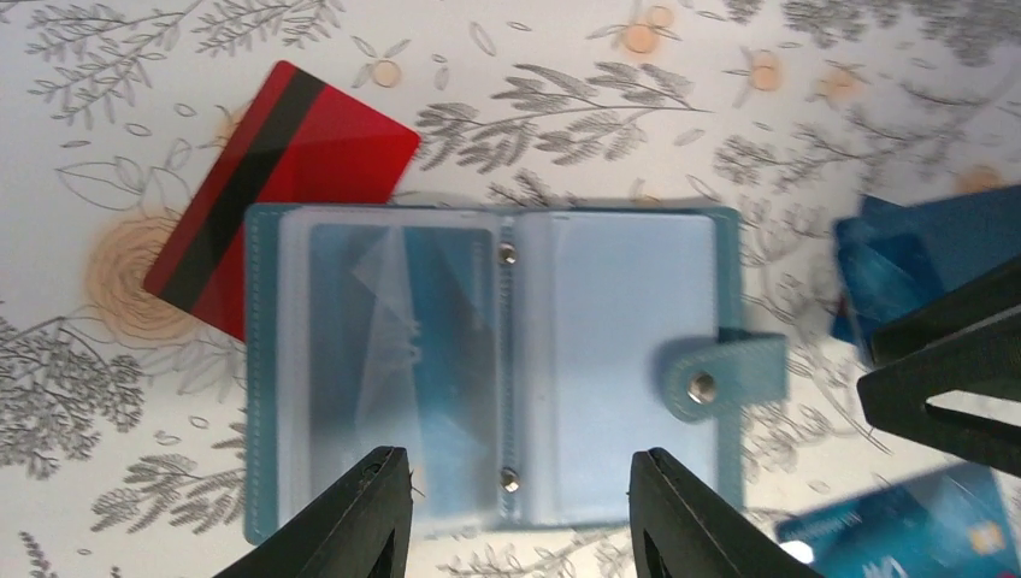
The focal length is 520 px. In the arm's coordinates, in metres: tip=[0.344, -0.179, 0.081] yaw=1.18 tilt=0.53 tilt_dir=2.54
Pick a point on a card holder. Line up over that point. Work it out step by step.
Card holder: pixel (444, 318)
Spot straight below the gripper: (498, 417)
Error right in the picture ≈ -0.016 m
Error up in the picture ≈ 0.030 m
Picture right, in the arm's axes = (cos(yaw), sin(yaw)) = (cos(1.18), sin(1.18)) = (0.381, 0.925)
Picture up, in the arm's axes = (-sin(yaw), cos(yaw)) = (-0.925, 0.381)
Move = error right × picture right + error up × picture up = -0.016 × (0.381, 0.925) + 0.030 × (-0.925, 0.381) = (-0.034, -0.003) m
Target = tip + move = (0.344, -0.179) + (-0.034, -0.003) = (0.310, -0.182) m
Length of the move = √((-0.034)² + (-0.003)²) = 0.034 m
Already lined up (within 0.02 m)? 0.034 ≥ 0.02, so no
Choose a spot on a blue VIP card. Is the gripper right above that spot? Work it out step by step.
Blue VIP card: pixel (924, 529)
Spot straight below the gripper: (498, 417)
Error right in the picture ≈ 0.150 m
Error up in the picture ≈ -0.045 m
Picture right, in the arm's axes = (cos(yaw), sin(yaw)) = (cos(1.18), sin(1.18)) = (0.381, 0.925)
Picture up, in the arm's axes = (-sin(yaw), cos(yaw)) = (-0.925, 0.381)
Move = error right × picture right + error up × picture up = 0.150 × (0.381, 0.925) + (-0.045) × (-0.925, 0.381) = (0.099, 0.122) m
Target = tip + move = (0.344, -0.179) + (0.099, 0.122) = (0.443, -0.057) m
Length of the move = √(0.099² + 0.122²) = 0.157 m
Lined up (within 0.02 m)? 0.157 ≥ 0.02, so no
